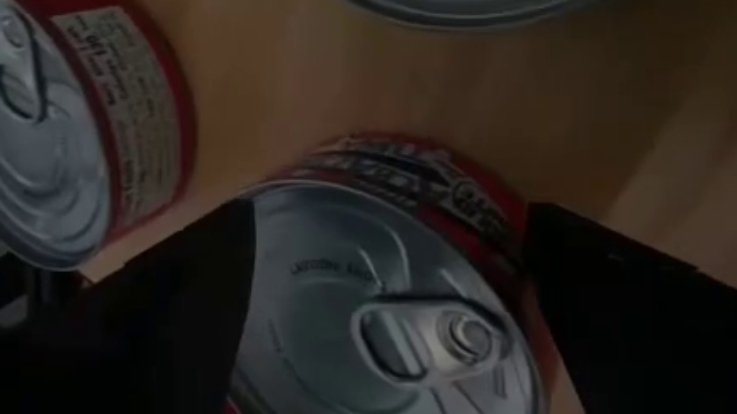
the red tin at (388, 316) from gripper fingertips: 0.017 meters
